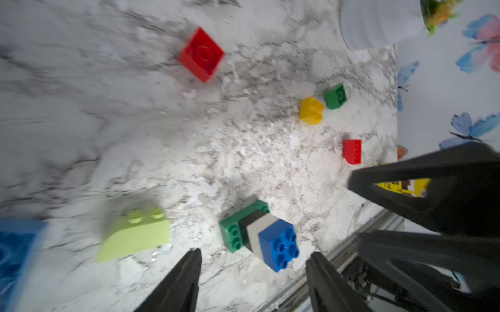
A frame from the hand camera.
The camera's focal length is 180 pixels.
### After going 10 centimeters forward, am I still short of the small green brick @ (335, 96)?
Yes

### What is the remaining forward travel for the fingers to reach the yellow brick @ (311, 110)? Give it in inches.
About 8 inches

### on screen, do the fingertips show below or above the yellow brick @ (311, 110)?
Below

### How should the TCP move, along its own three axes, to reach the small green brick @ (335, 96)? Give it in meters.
Right by 0.14 meters, then up by 0.04 meters, then forward by 0.25 meters

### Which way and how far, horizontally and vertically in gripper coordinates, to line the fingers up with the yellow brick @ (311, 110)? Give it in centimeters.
Right by 9 centimeters, then up by 3 centimeters

